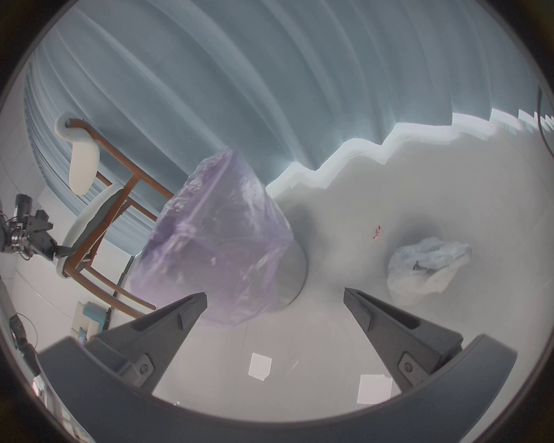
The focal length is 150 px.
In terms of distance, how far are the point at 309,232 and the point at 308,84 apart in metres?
0.38

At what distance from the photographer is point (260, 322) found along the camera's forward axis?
27.0 centimetres

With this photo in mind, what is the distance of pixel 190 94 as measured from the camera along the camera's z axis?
0.30 m

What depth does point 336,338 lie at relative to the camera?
18.4 centimetres

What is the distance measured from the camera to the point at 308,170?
488 millimetres

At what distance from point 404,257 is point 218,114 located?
540 mm

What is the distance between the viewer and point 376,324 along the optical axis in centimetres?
5.7

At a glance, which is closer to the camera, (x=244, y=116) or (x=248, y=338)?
(x=248, y=338)

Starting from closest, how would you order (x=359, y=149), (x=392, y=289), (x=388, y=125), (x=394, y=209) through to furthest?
(x=392, y=289) < (x=394, y=209) < (x=388, y=125) < (x=359, y=149)

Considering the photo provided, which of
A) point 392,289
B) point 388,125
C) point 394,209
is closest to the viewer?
point 392,289

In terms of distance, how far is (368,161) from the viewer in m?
0.36

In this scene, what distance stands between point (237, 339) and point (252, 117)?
583 mm

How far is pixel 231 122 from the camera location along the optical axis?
0.39 m

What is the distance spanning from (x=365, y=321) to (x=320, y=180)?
0.42 meters

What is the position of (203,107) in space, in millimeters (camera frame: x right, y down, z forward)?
(-209, -327, 336)

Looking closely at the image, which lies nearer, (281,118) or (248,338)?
(248,338)

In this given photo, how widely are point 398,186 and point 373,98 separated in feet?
0.73

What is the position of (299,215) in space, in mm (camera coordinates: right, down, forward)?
(62, -18, 398)

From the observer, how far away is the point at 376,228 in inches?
10.00

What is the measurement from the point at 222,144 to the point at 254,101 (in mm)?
159

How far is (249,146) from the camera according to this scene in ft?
1.43

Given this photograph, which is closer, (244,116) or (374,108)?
(374,108)

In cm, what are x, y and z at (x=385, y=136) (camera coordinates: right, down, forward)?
(30.2, -23.4, 31.8)
